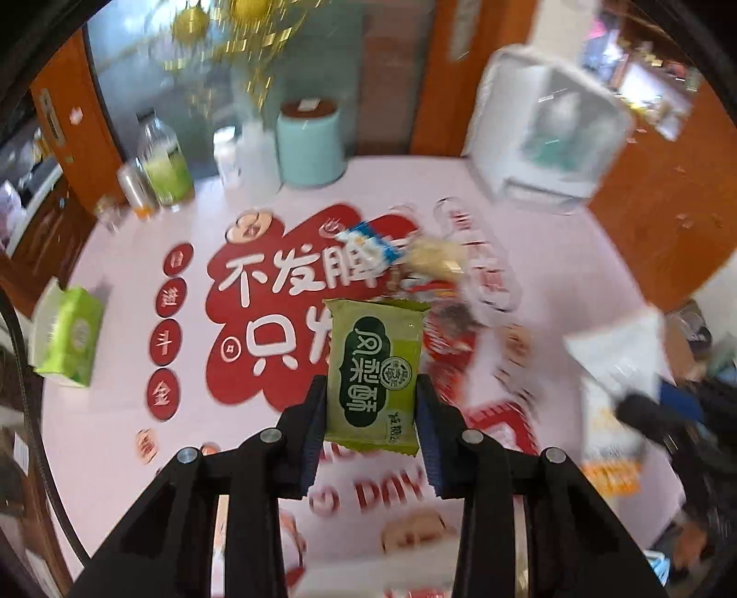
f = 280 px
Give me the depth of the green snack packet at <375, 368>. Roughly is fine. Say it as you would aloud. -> four inches
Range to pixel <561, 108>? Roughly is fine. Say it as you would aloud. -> eleven inches
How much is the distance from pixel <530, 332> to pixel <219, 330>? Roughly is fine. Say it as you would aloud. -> fifteen inches
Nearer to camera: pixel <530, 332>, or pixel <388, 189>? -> pixel <530, 332>
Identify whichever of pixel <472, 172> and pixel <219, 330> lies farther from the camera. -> pixel <472, 172>
